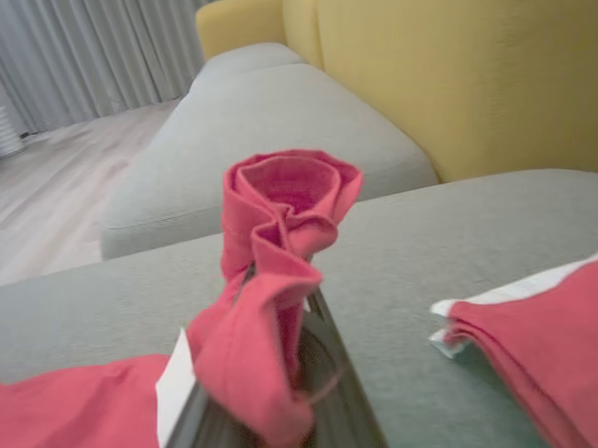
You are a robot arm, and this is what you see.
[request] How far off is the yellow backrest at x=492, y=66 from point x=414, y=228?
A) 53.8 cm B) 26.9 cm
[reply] B
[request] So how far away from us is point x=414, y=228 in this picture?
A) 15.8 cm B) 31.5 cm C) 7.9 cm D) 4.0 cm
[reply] B
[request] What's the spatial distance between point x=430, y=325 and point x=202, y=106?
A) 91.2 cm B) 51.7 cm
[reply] A
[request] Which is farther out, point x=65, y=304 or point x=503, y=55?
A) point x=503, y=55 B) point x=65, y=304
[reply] A
